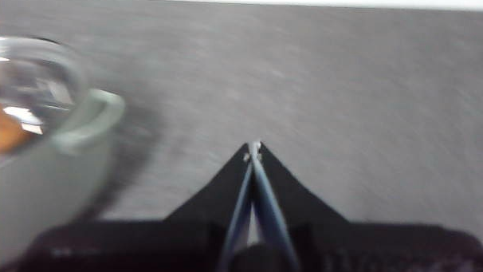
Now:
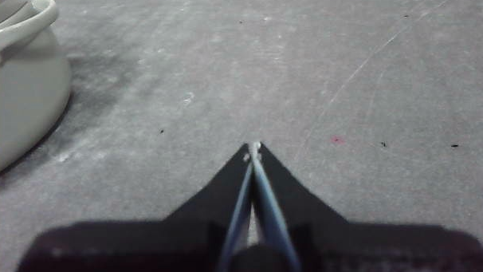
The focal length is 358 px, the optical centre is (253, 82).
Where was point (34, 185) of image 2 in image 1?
hidden
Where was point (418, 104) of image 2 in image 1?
[405, 184]
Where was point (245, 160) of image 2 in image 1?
on the gripper
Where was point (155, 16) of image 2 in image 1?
[178, 60]
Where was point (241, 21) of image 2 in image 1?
[256, 75]
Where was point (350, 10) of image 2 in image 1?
[352, 72]
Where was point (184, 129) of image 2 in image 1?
hidden
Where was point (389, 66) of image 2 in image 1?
[384, 141]
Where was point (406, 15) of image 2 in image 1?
[400, 83]
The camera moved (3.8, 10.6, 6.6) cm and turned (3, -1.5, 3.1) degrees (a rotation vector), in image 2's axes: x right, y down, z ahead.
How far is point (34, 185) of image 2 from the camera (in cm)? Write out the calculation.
Same point in image 1: hidden, so can't triangulate
Depth ≈ 29.5 cm
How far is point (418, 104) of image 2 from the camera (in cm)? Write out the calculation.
Same point in image 1: (405, 184)
Lens distortion: small
With the camera's turn undone = (405, 184) rotated by (-3, 1.5, -3.1) degrees = (425, 197)
Shift in y = 197 − 104 = 93 px
Pixels from centre = 197 − 82 = 115 px
Depth = (focal length × move down − pixels from centre × move ahead) ÷ shift = (358 × 10.6 − 115 × 6.6) ÷ 93 = (3794.8 − 759) ÷ 93 = 3035.8 ÷ 93 = 32.6 cm
